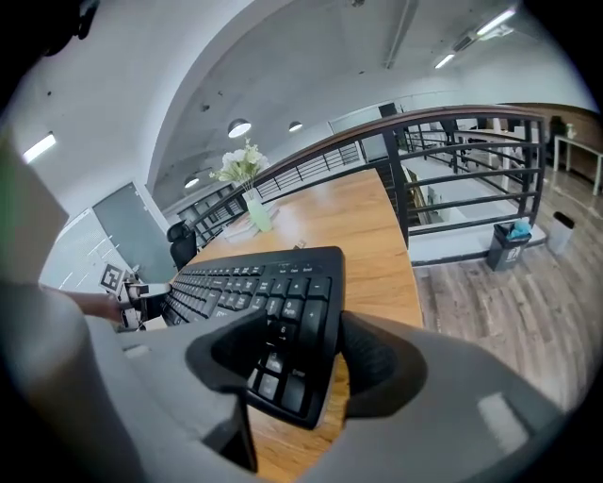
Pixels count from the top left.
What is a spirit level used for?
A spirit level is used to check whether a surface is perfectly horizontal or vertical.
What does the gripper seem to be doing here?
Handling a keyboard
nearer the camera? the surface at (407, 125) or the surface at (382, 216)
the surface at (382, 216)
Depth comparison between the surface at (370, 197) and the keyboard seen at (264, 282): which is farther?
the surface at (370, 197)
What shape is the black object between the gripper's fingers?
It is a long, flat rectangle with rounded corners.
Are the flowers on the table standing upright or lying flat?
Standing upright
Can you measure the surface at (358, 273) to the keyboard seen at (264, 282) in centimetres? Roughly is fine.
about 15 cm
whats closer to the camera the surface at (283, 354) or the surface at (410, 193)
the surface at (283, 354)
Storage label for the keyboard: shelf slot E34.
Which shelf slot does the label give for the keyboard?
The label gives shelf slot E34.
